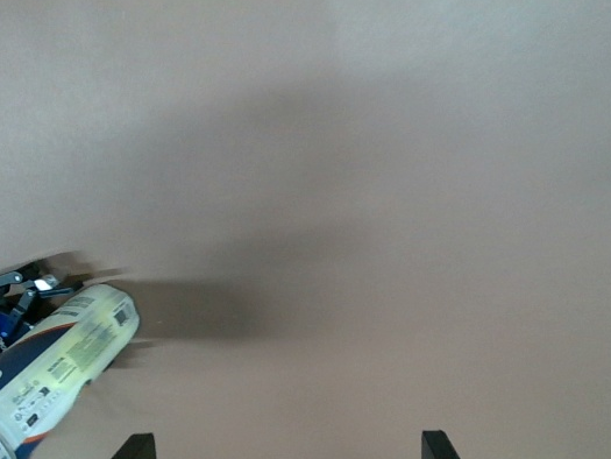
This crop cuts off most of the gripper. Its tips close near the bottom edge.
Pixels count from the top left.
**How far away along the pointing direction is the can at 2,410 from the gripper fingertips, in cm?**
Still 14.1 centimetres.

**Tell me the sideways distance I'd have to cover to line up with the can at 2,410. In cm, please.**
20.6 centimetres left.

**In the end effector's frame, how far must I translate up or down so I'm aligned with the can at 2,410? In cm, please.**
It's 5.0 centimetres down in the gripper's frame.

